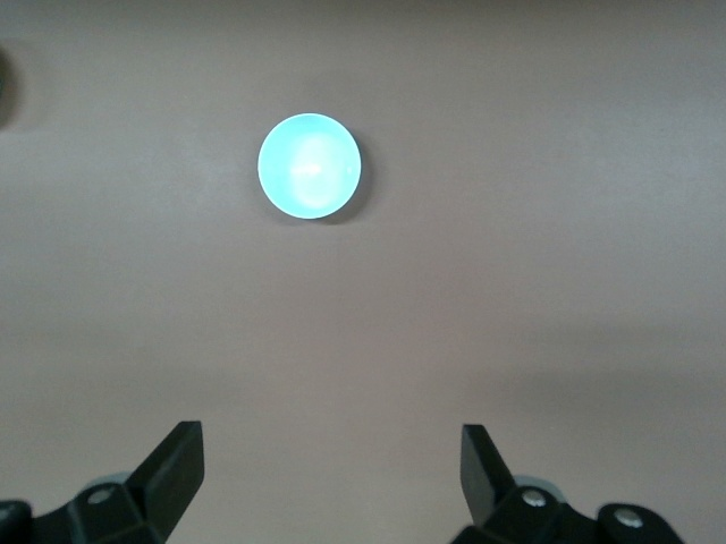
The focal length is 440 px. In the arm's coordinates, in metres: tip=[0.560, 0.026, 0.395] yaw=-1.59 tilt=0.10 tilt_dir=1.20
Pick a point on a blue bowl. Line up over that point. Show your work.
Blue bowl: pixel (309, 164)
Going straight down, the gripper lands at: (385, 295)
Error right in the picture ≈ -0.092 m
Error up in the picture ≈ 0.165 m
Picture right, in the arm's axes = (cos(yaw), sin(yaw)) = (cos(-1.59), sin(-1.59)) = (-0.019, -1.000)
Picture up, in the arm's axes = (-sin(yaw), cos(yaw)) = (1.000, -0.019)
Move = error right × picture right + error up × picture up = -0.092 × (-0.019, -1.000) + 0.165 × (1.000, -0.019) = (0.167, 0.089) m
Goal = tip + move = (0.560, 0.026) + (0.167, 0.089) = (0.727, 0.115) m
Length of the move = √(0.167² + 0.089²) = 0.189 m
Lined up before moving (within 0.02 m)? 0.189 ≥ 0.02, so no
